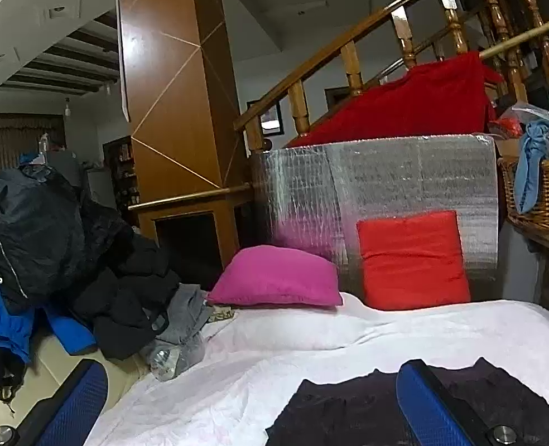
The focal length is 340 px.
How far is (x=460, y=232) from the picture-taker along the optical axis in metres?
1.24

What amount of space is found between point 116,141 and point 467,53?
5208 mm

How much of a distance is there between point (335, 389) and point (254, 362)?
0.32m

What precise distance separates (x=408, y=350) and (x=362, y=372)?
152mm

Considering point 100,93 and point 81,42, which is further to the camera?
point 100,93

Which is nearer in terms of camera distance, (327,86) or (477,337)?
(477,337)

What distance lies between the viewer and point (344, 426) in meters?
0.49

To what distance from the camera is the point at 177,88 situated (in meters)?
1.23

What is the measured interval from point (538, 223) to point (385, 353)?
2.133ft

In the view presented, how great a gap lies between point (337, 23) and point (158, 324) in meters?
4.66

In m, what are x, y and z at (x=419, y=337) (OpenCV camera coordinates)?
(0.411, 0.305, 0.854)

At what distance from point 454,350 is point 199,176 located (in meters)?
1.04

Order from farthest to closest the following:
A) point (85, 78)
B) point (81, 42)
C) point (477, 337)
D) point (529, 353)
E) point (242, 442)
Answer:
point (85, 78)
point (81, 42)
point (477, 337)
point (529, 353)
point (242, 442)

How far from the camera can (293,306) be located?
1.02 metres

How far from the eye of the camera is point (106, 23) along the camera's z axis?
9.131 feet

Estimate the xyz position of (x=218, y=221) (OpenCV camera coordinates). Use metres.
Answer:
(-0.208, -0.006, 1.278)

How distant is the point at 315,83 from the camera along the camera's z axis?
14.983 ft

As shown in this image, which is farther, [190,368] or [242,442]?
[190,368]

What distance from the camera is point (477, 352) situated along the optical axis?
711 mm

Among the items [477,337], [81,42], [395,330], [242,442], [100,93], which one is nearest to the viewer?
[242,442]

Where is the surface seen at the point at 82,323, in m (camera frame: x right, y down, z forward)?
(-0.465, 0.234, 0.709)

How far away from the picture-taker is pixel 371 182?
131.8 centimetres

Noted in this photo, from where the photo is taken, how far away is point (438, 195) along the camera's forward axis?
124.8 centimetres
